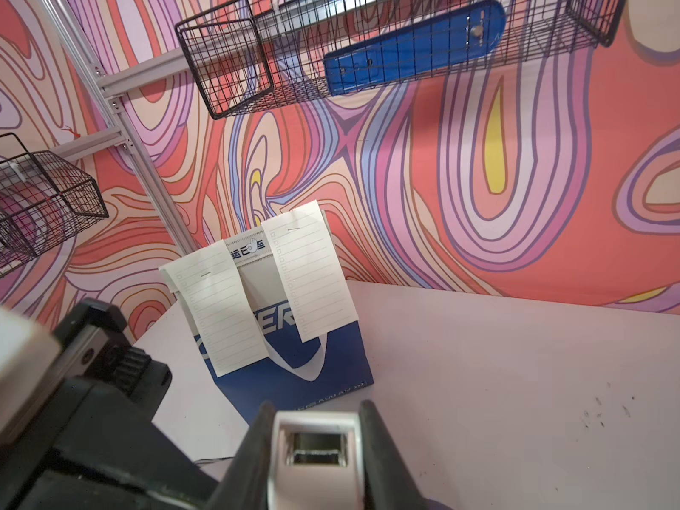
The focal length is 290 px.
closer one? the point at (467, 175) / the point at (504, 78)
point at (504, 78)
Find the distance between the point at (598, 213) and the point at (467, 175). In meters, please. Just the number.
0.178
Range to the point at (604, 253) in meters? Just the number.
0.450
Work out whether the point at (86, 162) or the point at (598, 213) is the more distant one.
point at (86, 162)
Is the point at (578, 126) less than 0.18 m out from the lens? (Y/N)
N
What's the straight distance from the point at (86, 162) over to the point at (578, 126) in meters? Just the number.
0.866
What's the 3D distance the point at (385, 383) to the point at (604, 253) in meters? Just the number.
0.371
